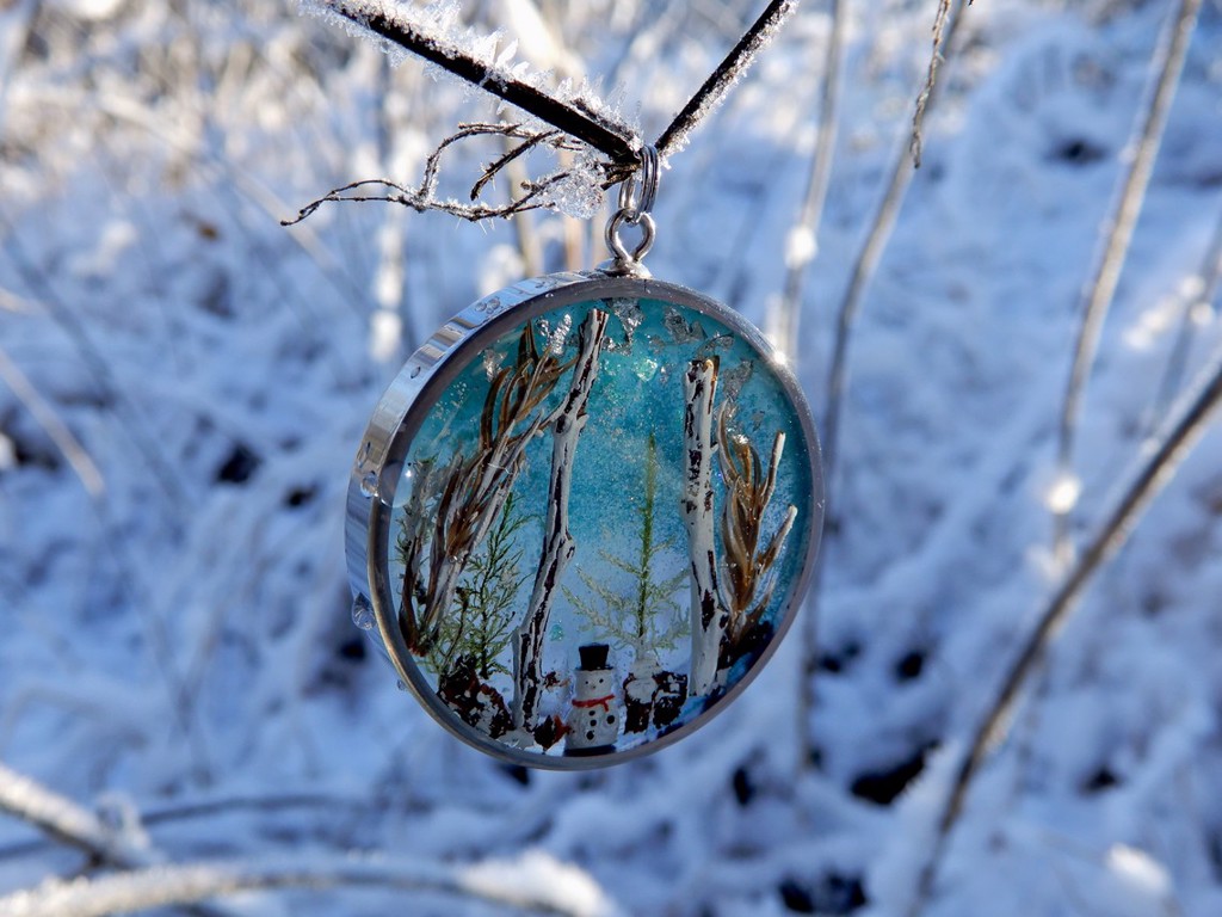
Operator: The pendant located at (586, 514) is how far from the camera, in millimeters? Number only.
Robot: 119
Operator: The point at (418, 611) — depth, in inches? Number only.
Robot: 4.5
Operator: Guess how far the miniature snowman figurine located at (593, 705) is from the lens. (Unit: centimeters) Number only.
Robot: 12.2
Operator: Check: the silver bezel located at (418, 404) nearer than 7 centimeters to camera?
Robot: no
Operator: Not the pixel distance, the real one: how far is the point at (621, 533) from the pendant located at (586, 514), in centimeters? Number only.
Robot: 0.4
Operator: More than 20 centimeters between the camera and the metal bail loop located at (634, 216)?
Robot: no
